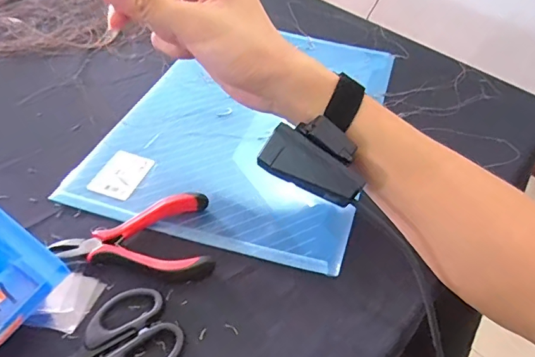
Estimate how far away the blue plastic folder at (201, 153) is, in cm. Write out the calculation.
Endpoints: (50, 194), (341, 268)
True size ≈ 30.0 cm
Apparent size = √((341 − 50)² + (268 − 194)²) = 300 px
Focal length ≈ 450 px
Distance from the camera = focal length × true size / apparent size = 450 × 30.0 / 300 = 45.0 cm
